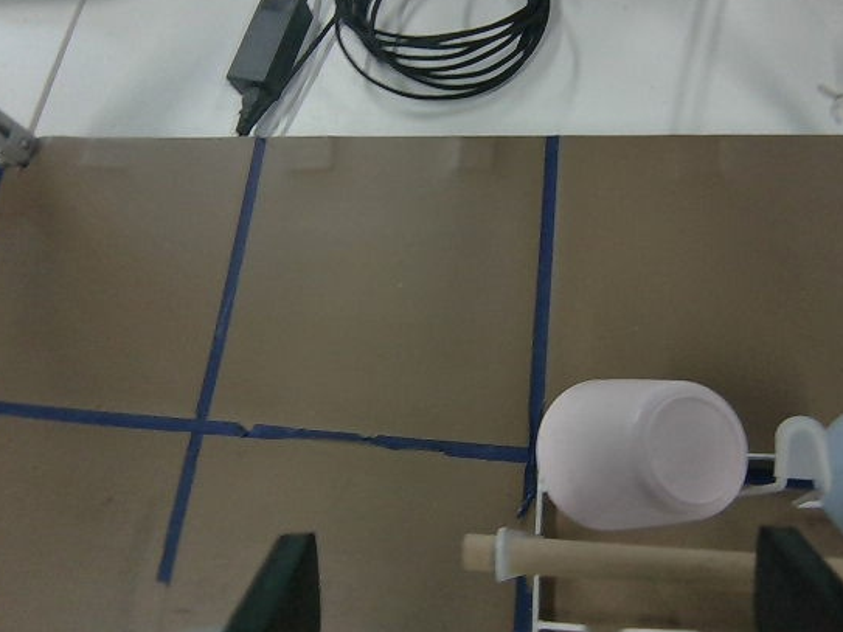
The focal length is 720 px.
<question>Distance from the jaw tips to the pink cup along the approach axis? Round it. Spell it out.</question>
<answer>five inches</answer>
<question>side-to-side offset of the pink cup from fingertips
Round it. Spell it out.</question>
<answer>two inches right</answer>
